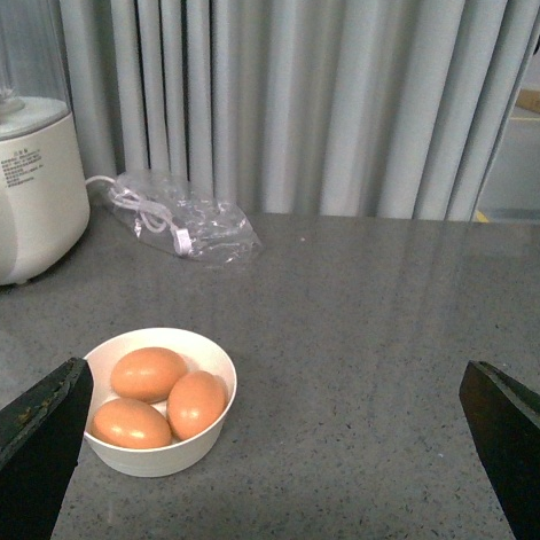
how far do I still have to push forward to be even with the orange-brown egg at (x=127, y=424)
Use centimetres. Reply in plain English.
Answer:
The approach-axis offset between the TCP and the orange-brown egg at (x=127, y=424) is 13.1 centimetres.
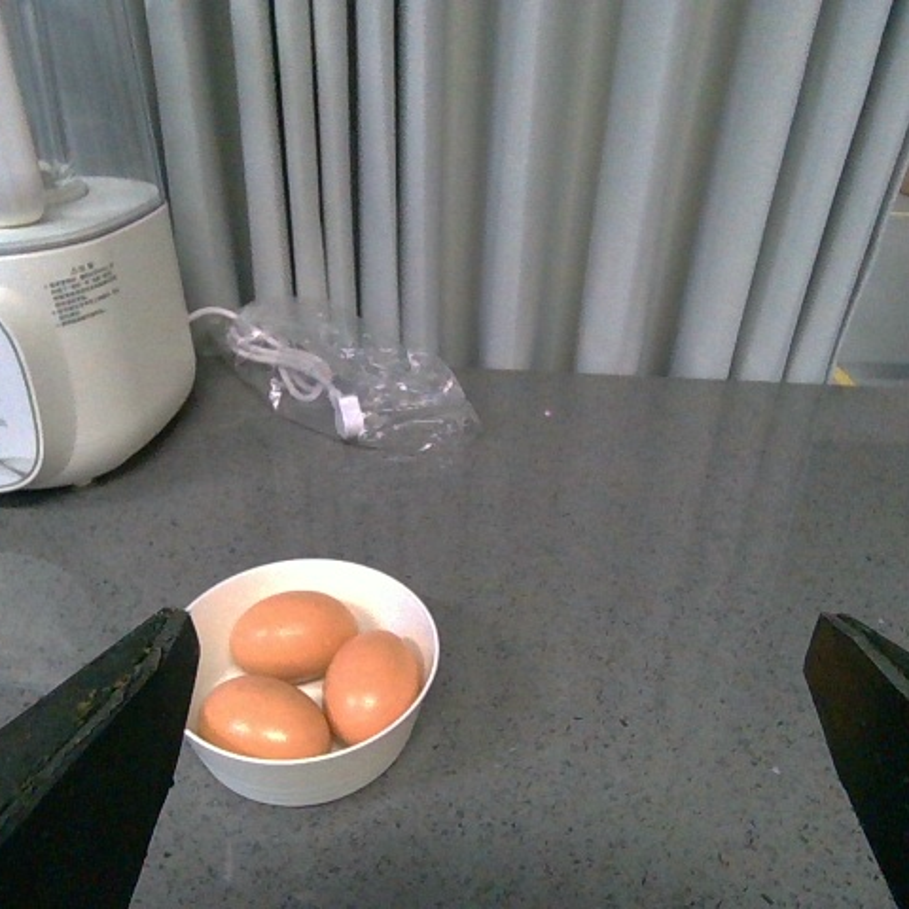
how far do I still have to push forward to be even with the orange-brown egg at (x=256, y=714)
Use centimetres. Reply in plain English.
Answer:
The approach-axis offset between the TCP and the orange-brown egg at (x=256, y=714) is 13.2 centimetres.
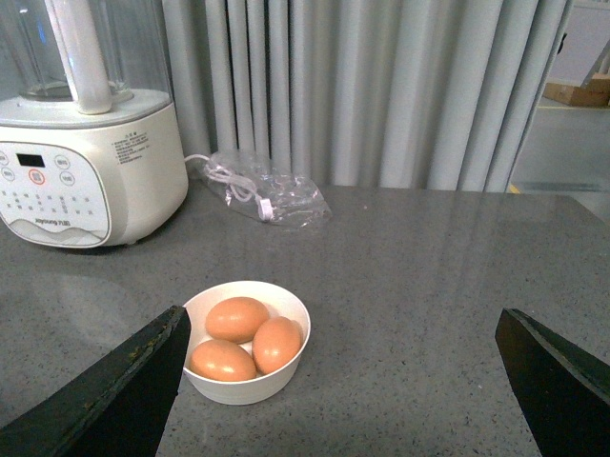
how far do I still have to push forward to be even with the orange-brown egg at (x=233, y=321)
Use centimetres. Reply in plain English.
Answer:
The approach-axis offset between the TCP and the orange-brown egg at (x=233, y=321) is 18.0 centimetres.
